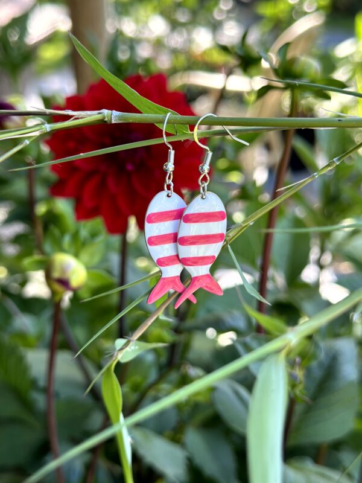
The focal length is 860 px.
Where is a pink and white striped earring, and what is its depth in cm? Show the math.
Location: (202, 230)
Endpoints: (178, 306), (213, 114)
Size in the image = √((213 − 178)² + (306 − 114)²) = 195 px
Real size ≈ 5.7 cm
Distance from the camera = focal length × real size / size in the image = 860 × 5.7 / 195 = 25.1 cm
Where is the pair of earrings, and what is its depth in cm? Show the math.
Location: (184, 230)
Endpoints: (175, 308), (203, 116)
Size in the image = √((203 − 175)² + (308 − 116)²) = 194 px
Real size ≈ 5.7 cm
Distance from the camera = focal length × real size / size in the image = 860 × 5.7 / 194 = 25.3 cm
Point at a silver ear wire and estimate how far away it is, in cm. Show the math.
Location: (169, 162)
Endpoints: (167, 113), (169, 195)
Size in the image = √((169 − 167)² + (195 − 113)²) = 82 px
Real size ≈ 2.5 cm
Distance from the camera = focal length × real size / size in the image = 860 × 2.5 / 82 = 26.2 cm
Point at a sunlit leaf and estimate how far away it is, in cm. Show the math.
Location: (126, 89)
Endpoints: (69, 34), (187, 132)
Size in the image = √((187 − 69)² + (132 − 34)²) = 153 px
Real size ≈ 4.1 cm
Distance from the camera = focal length × real size / size in the image = 860 × 4.1 / 153 = 23.0 cm
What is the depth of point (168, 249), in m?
0.256
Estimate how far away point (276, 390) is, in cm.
19.8
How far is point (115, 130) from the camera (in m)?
0.350
